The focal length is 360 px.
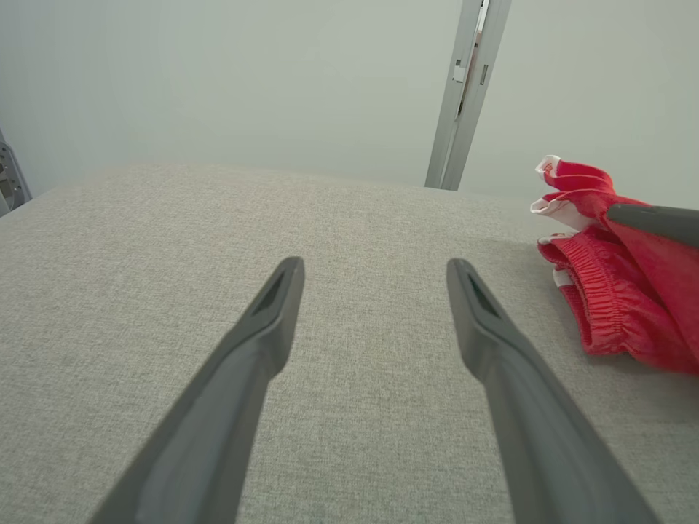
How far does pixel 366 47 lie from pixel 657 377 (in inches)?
25.79

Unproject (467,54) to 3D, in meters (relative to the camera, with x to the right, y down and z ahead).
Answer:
(0.219, -0.388, 0.635)

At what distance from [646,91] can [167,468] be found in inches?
35.76

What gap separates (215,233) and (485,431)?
0.274 metres

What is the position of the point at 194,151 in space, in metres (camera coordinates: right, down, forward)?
(-0.348, -0.249, 0.798)

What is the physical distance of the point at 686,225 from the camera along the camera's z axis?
0.183 meters

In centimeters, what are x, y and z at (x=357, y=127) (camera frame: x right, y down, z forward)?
(1.8, -28.1, 73.1)

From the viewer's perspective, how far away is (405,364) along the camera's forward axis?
0.234 meters

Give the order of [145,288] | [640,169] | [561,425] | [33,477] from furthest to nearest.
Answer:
[640,169]
[145,288]
[33,477]
[561,425]

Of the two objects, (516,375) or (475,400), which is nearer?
(516,375)

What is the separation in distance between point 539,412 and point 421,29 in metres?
0.718

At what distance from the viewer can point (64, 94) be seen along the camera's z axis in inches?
29.32

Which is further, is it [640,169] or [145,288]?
[640,169]

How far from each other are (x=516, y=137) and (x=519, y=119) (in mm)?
37

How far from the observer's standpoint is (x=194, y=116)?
75.0 cm

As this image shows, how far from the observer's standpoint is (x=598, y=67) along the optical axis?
2.038ft

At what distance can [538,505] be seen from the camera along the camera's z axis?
5.9 centimetres

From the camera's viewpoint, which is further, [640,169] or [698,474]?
[640,169]

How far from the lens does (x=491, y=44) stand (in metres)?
0.620

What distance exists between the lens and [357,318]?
10.28 inches

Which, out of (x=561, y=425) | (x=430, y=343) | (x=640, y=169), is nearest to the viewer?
(x=561, y=425)

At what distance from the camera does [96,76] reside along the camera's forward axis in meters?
0.717

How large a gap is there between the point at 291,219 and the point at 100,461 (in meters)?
0.244
